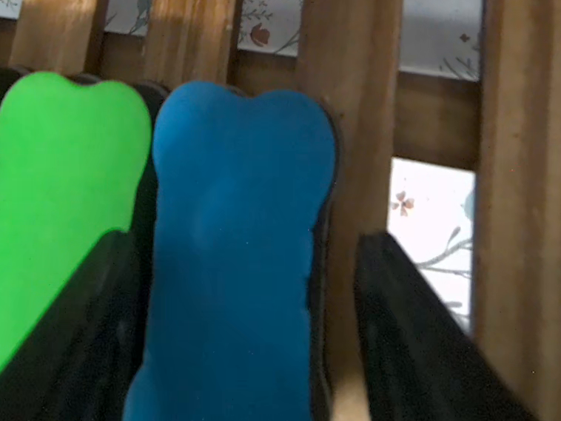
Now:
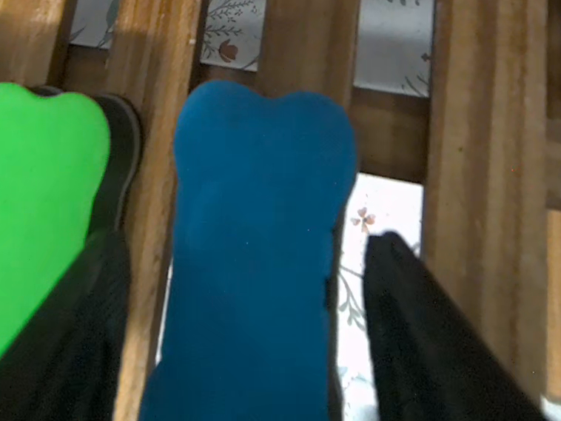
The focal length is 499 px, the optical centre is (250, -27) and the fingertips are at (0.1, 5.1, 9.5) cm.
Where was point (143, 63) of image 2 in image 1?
[180, 49]
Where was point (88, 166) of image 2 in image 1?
[129, 155]
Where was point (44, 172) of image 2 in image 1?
[85, 161]
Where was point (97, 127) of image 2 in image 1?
[137, 115]
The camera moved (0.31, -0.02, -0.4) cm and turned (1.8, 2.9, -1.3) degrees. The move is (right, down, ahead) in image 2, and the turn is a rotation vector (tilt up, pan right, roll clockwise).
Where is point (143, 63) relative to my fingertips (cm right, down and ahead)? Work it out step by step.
Same point in image 1: (180, 49)
Lens distortion: small
Corrected for the turn = (180, 49) rotated by (-1.8, -2.9, 1.3) degrees = (152, 64)
Parallax in x = 152 − 143 = 9 px, too small to triangulate
Depth by eye ≈ 13.1 cm
Right of the camera ≈ -2.8 cm
Down from the camera ≈ 2.2 cm
Offset = (right, down, depth) − fingertips = (-2.8, 2.2, 13.1) − (0.1, 5.1, 9.5) = (-2.9, -2.9, 3.6) cm
If I closed now, would that point be between the fingertips? no
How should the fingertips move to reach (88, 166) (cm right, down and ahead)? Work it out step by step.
Same point in image 1: (129, 155)
Lens distortion: small
Corrected for the turn = (129, 155) rotated by (-1.8, -2.9, 1.3) degrees = (96, 173)
Parallax in x = 96 − 88 = 8 px, too small to triangulate
Depth by eye ≈ 10.7 cm
Right of the camera ≈ -3.5 cm
Down from the camera ≈ 3.9 cm
Offset = (right, down, depth) − fingertips = (-3.5, 3.9, 10.7) − (0.1, 5.1, 9.5) = (-3.6, -1.2, 1.2) cm
If I closed now, would that point be between the fingertips? no
